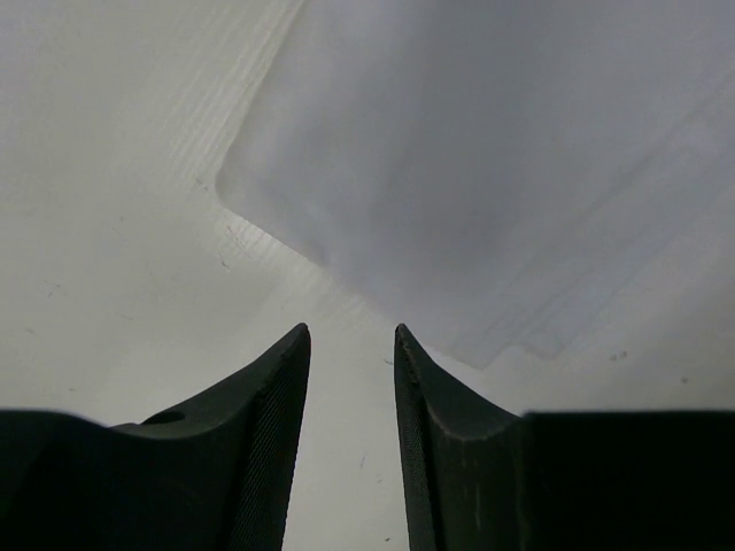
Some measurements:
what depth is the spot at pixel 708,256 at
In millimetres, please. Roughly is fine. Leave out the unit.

207

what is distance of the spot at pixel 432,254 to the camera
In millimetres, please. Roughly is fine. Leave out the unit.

215

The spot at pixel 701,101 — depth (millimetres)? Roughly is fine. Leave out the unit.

178

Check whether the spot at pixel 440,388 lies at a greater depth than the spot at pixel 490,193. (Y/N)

N

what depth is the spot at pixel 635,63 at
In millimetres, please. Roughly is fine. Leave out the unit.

173

